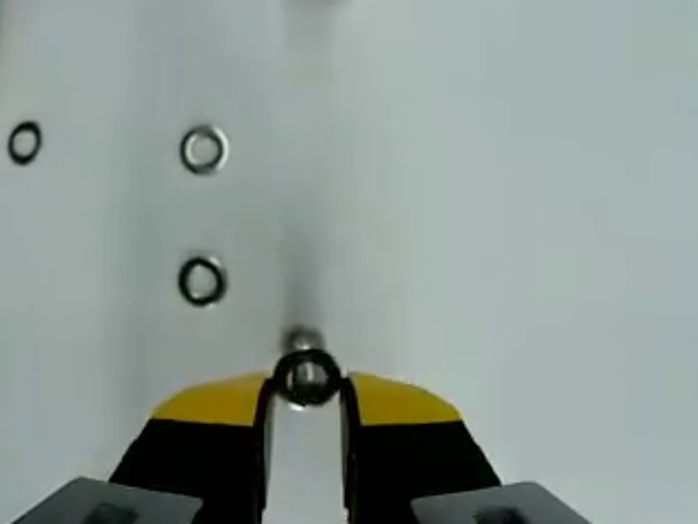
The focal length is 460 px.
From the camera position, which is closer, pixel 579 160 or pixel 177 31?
pixel 177 31

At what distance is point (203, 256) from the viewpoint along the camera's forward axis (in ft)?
0.558

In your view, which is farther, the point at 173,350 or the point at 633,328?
the point at 633,328

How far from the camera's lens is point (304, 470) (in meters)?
0.180

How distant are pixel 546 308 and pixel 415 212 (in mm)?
76

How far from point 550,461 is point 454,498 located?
0.552 ft

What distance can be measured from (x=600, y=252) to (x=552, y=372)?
5.9 centimetres

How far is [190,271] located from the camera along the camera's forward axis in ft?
0.556

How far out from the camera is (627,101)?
0.655ft

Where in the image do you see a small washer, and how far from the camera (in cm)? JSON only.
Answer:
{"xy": [308, 383], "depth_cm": 13.1}

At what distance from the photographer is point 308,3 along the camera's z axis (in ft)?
0.565

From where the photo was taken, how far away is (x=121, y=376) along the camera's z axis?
167 millimetres

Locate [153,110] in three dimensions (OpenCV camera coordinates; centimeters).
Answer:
(-7.7, -5.9, 16.4)

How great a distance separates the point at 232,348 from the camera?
0.569 feet

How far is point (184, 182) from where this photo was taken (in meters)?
0.168

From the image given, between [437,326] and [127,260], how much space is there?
12.5 centimetres

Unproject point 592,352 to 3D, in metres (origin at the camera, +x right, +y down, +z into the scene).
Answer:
(0.117, 0.048, 0.200)
